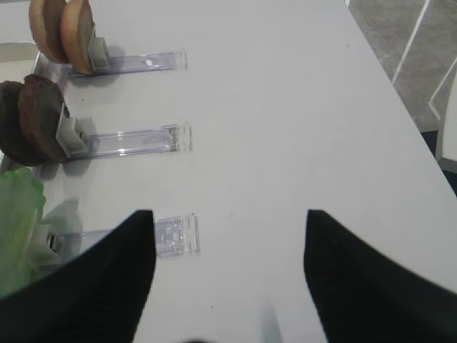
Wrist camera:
**Would the gripper still be short of the patties seen at (36, 118) after advancing 0.1 metres in the direction it points?
Options: No | Yes**
Yes

**How far do I need to slide sideways to line up with the patties seen at (36, 118)?
Options: 0.182 metres to the left | 0.182 metres to the right**
0.182 metres to the left

